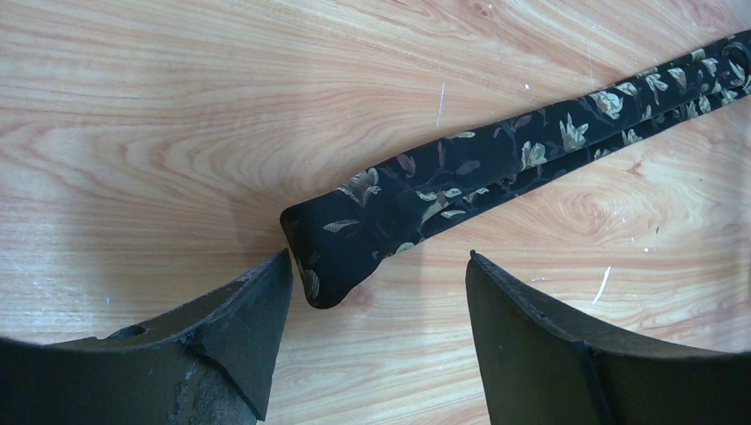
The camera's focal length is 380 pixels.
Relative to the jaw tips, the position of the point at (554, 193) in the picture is higher.
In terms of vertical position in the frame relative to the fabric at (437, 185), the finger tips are further down.
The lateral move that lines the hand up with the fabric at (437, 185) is 0.027 meters right.
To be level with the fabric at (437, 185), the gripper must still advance 0.044 meters.
